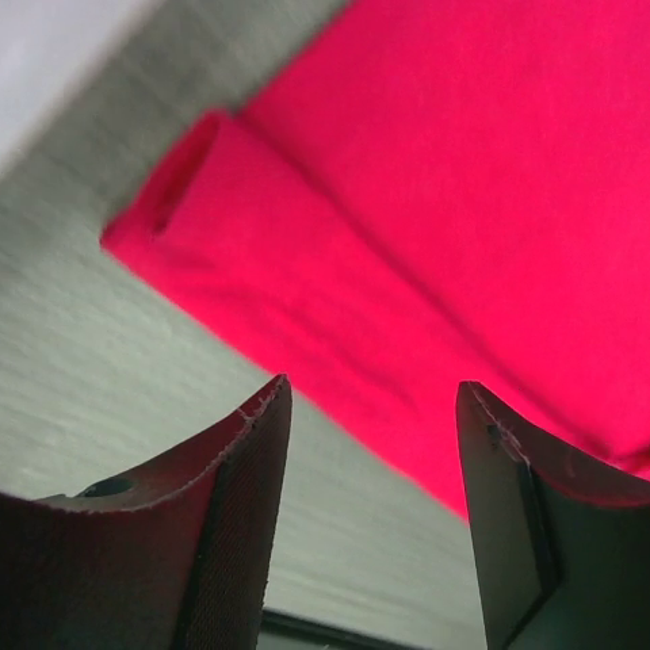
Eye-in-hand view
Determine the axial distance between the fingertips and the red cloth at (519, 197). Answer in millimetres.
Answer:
approx. 144 mm
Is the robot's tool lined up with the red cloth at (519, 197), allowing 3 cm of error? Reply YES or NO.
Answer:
NO
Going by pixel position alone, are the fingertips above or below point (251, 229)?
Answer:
below
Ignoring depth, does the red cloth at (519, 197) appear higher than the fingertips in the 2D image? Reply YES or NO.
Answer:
YES
